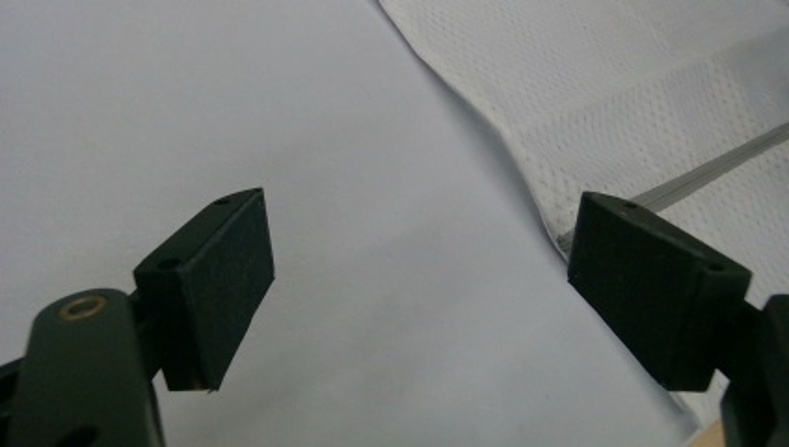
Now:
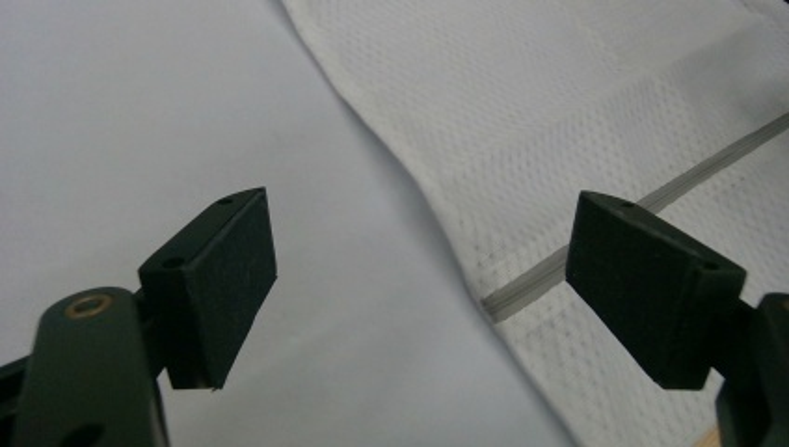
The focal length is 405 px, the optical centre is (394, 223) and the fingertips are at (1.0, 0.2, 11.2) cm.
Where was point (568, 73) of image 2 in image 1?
[625, 53]
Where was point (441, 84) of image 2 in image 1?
[510, 55]
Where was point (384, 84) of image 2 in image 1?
[458, 53]
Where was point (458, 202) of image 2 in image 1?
[535, 151]
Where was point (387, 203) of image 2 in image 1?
[464, 153]
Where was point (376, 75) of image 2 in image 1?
[451, 44]
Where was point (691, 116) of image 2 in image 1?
[743, 96]
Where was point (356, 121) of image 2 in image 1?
[435, 81]
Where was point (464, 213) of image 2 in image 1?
[540, 161]
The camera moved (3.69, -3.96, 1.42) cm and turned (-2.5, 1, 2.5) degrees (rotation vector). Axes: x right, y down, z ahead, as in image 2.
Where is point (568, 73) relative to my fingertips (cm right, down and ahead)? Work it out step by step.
In image 1: (625, 53)
Lens distortion: small
Without the rotation = (625, 53) rotated by (2.5, -1, -2.5) degrees = (612, 24)
Disparity in y = 24 - 73 = -49 px
Pixels from centre = 24 - 223 = -199 px
Depth = (focal length * move down - pixels from centre * move ahead) / disparity = (405 * (-3.96) - (-199) * 1.42) / (-49) = (-1603.8 - (-282.58)) / (-49) = -1321.22 / (-49) = 27.0 cm
Right of the camera = (x - centre x) * depth / focal length = (568 - 394) * 27.0 / 405 = 11.6 cm
Down from the camera = (y - centre y) * depth / focal length = (73 - 223) * 27.0 / 405 = -10.0 cm
From the fingertips = (right, down, depth) - fingertips = (11.6, -10.0, 27.0) - (1.0, 0.2, 11.2) = (10.6, -10.2, 15.8) cm
If I closed now, would that point be between the fingertips? no
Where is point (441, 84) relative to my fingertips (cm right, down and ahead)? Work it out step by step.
In image 1: (510, 55)
Lens distortion: small
Without the rotation = (510, 55) rotated by (2.5, -1, -2.5) degrees = (497, 30)
Disparity in x = 497 - 441 = 56 px
Pixels from centre = 497 - 394 = 103 px
Depth = (focal length * move right - pixels from centre * move ahead) / disparity = (405 * 3.69 - 103 * 1.42) / 56 = (1494.45 - 146.26) / 56 = 1348.19 / 56 = 24.1 cm
Right of the camera = (x - centre x) * depth / focal length = (441 - 394) * 24.1 / 405 = 2.8 cm
Down from the camera = (y - centre y) * depth / focal length = (84 - 223) * 24.1 / 405 = -8.3 cm
From the fingertips = (right, down, depth) - fingertips = (2.8, -8.3, 24.1) - (1.0, 0.2, 11.2) = (1.8, -8.5, 12.9) cm
If I closed now, would that point be between the fingertips? no
